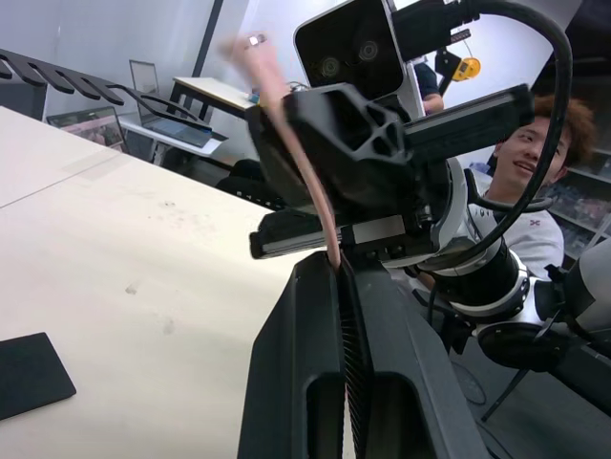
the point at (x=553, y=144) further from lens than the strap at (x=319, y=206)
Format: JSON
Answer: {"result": true}
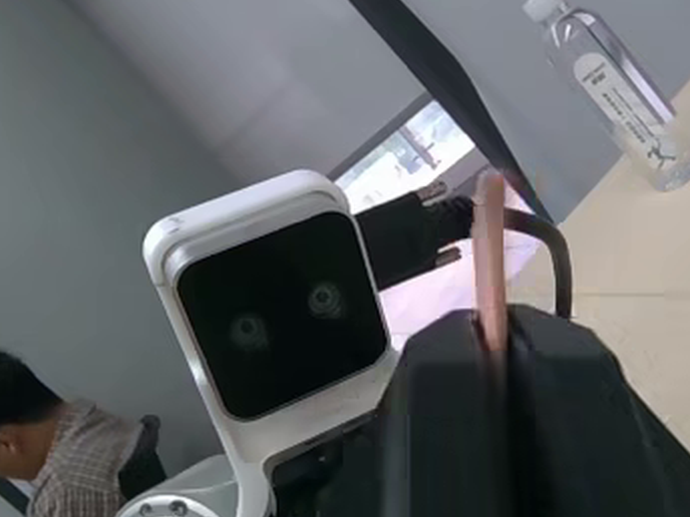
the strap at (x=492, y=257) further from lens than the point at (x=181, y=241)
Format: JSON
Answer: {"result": false}
